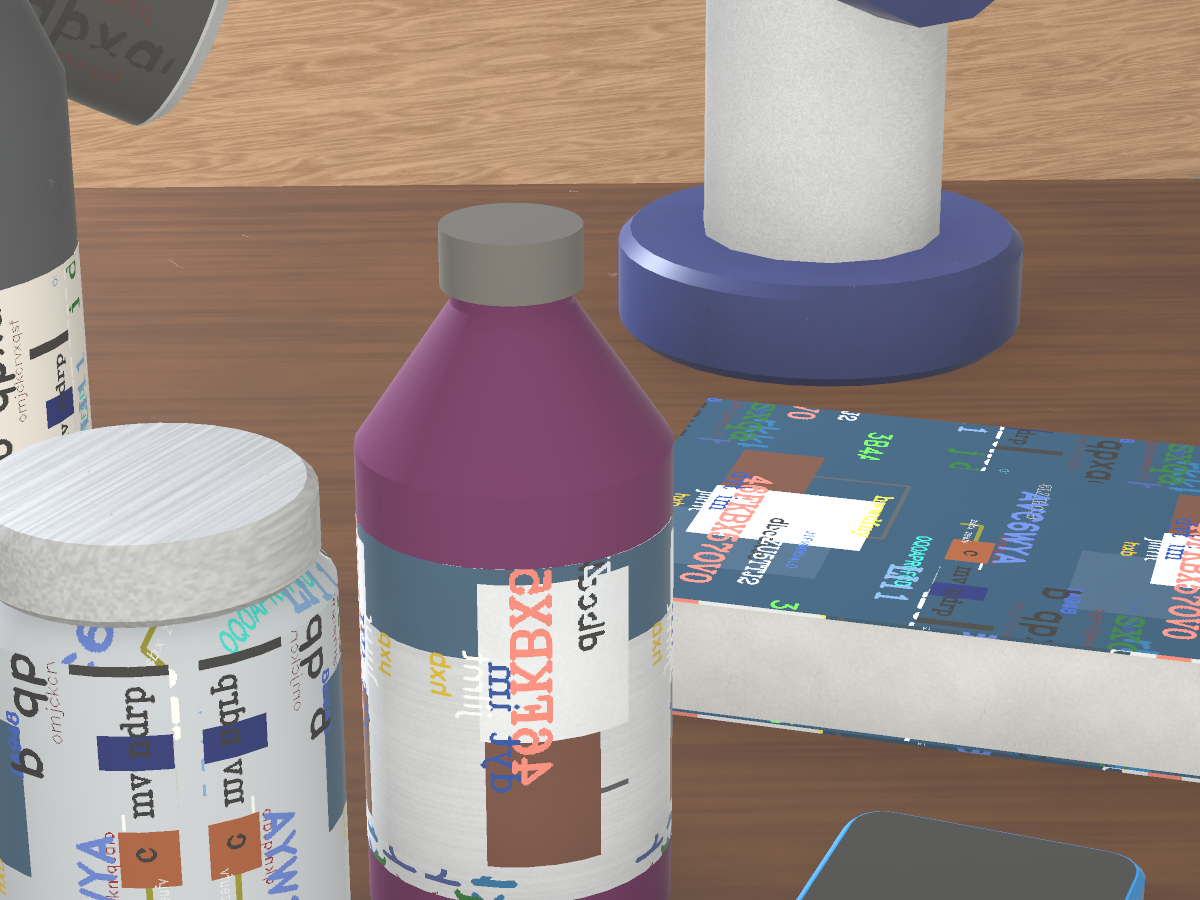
**ok so the bottle at (516, 589) and the spot at (1004, 149), which one is further away from the camera in this shot
Format: JSON**
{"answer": "spot at (1004, 149)"}

**ok so the spot at (699, 511) and the spot at (199, 834), which one is further away from the camera in this shot
Format: JSON**
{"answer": "spot at (699, 511)"}

**ok so the spot at (23, 886) and the spot at (1081, 726), which one is further away from the camera in this shot
Format: JSON**
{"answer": "spot at (1081, 726)"}

**ok so the spot at (952, 294) and the spot at (199, 846), which one is further away from the camera in this shot
Format: JSON**
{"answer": "spot at (952, 294)"}

**Find the distance between the spot at (23, 886) and the bottle at (516, 589). Answer in mm. Format: JSON**
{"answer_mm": 127}

**Measure how far the spot at (699, 511) and the spot at (199, 846) are from each other. Answer in mm. Format: JSON**
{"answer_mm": 297}

**need distance the spot at (1004, 149) to the spot at (952, 294)
Answer in mm. Format: JSON**
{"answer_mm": 3379}

